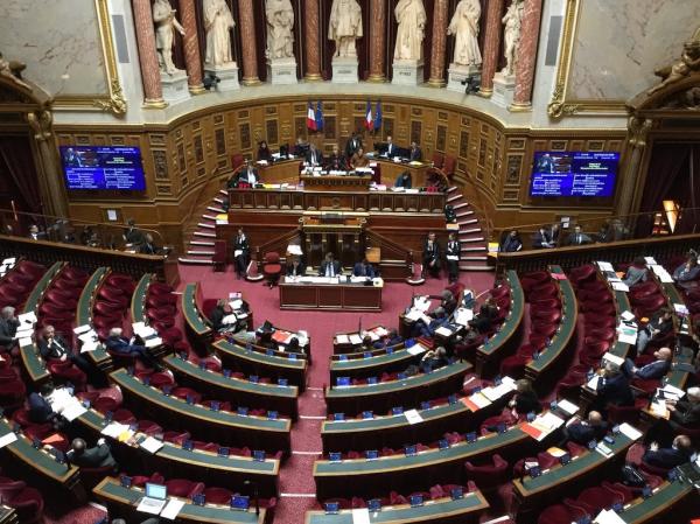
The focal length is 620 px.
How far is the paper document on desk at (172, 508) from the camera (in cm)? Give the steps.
Edges: (178, 498), (165, 518)
True size ~ 30.9 cm
Size in pixels = sqrt((178 - 165)**2 + (518 - 498)**2) = 24 px
Depth = focal length * true size / size in pixels = 620 * 30.9 / 24 = 798.2 cm
